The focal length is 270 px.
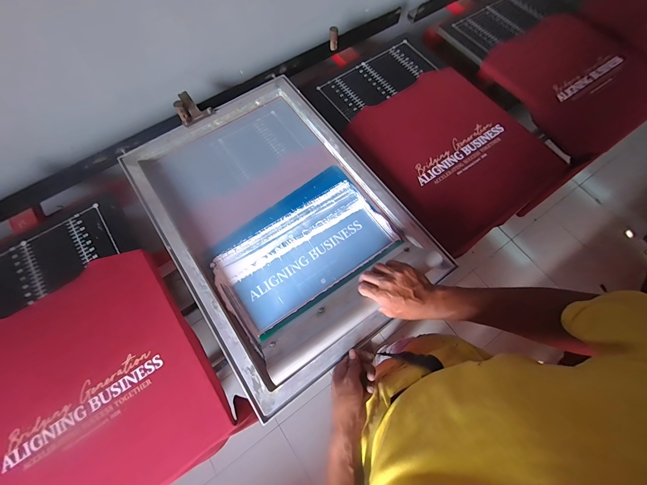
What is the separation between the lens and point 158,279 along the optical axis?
56.5cm

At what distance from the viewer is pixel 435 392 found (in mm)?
323

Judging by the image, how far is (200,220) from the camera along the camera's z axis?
0.613 m

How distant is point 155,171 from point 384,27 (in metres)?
0.776

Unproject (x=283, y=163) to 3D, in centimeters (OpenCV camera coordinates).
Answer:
(-10.0, -19.4, 67.0)

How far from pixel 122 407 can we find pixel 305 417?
81.1 cm

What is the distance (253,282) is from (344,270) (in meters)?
0.192

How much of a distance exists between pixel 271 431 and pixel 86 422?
834 millimetres

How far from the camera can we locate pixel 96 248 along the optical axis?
23.08 inches

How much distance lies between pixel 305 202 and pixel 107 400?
530mm

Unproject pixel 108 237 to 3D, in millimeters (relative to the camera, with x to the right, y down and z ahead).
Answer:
(-471, -11, 596)

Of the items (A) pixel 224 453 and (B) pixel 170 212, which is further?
(A) pixel 224 453

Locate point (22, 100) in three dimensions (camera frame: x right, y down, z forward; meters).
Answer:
(-0.685, -0.322, 0.617)

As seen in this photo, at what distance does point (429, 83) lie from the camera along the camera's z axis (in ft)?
2.421

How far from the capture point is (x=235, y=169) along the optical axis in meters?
0.652

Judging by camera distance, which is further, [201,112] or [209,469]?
[209,469]

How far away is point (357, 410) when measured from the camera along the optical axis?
41.4 cm

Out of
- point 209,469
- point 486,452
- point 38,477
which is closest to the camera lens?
point 486,452

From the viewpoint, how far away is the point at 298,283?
1.846ft

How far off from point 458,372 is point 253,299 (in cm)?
38.3

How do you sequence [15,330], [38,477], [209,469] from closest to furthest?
[38,477] < [15,330] < [209,469]

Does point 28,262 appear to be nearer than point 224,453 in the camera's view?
Yes

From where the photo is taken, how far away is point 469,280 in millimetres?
1384
